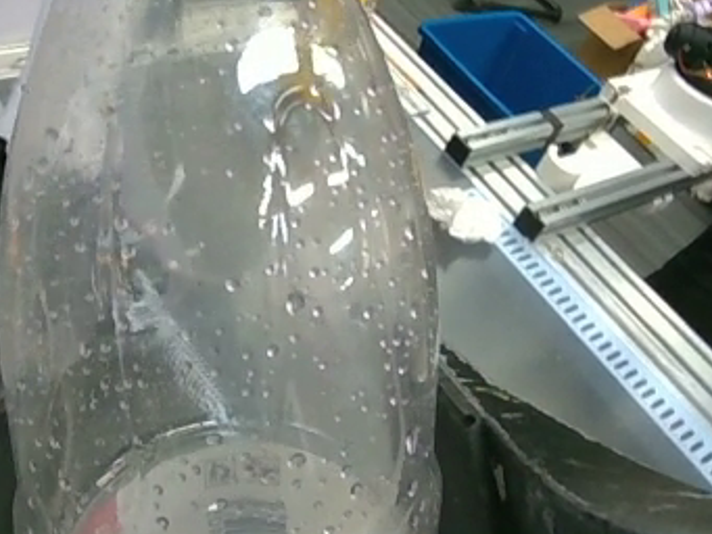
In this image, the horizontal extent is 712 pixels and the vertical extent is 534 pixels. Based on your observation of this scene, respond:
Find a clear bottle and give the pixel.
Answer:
(224, 353)

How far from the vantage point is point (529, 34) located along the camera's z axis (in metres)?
1.875

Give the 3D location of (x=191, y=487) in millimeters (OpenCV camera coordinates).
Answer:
(-17, 23, 84)

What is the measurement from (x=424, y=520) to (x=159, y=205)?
51mm

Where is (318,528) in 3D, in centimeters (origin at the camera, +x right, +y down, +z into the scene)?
(-0.4, 2.8, 8.9)

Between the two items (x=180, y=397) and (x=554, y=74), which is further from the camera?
(x=554, y=74)

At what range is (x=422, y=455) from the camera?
101mm

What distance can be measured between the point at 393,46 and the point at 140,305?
0.959m

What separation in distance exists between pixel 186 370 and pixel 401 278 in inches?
1.06

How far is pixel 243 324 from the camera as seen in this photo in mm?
82

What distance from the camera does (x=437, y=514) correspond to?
0.105 metres

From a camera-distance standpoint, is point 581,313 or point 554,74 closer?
point 581,313

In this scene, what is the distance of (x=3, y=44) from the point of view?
0.780 metres

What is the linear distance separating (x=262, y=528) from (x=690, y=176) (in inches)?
38.24

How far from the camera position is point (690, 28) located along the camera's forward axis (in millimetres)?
1026

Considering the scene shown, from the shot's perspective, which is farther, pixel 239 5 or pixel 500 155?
pixel 500 155

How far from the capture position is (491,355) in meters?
0.719

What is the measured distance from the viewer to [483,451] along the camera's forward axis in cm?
9.2
